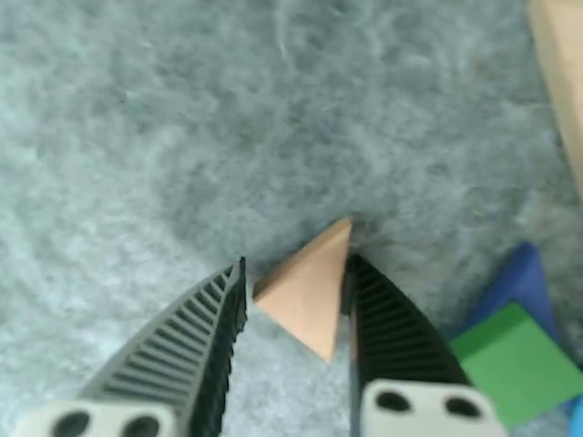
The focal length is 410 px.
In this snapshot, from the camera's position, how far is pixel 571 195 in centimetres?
11.1

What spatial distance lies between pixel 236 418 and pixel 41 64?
4.82 inches

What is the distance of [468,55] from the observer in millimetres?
96

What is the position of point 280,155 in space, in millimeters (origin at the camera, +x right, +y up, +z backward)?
(-3, 16, -105)

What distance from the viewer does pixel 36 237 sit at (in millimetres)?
113

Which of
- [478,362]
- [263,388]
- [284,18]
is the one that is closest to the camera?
[284,18]

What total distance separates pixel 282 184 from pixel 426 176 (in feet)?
0.12

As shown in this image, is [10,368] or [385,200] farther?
[10,368]

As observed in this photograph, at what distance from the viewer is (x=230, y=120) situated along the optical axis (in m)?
0.10

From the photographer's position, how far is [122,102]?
100 mm

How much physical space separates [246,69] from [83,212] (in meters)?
0.06

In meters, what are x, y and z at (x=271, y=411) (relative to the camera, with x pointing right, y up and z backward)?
(-0.007, -0.067, -0.143)

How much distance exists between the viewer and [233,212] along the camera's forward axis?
11.1cm

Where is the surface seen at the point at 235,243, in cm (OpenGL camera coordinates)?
(-1.5, -0.7, -11.5)

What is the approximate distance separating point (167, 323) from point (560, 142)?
0.353 feet

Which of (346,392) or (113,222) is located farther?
(346,392)

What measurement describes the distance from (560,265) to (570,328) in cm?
2.5

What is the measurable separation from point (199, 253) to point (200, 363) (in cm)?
3.9

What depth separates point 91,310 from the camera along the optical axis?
0.12 m

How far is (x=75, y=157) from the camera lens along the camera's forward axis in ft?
0.34

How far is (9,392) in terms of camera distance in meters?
0.14

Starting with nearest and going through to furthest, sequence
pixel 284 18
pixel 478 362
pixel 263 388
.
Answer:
pixel 284 18
pixel 478 362
pixel 263 388
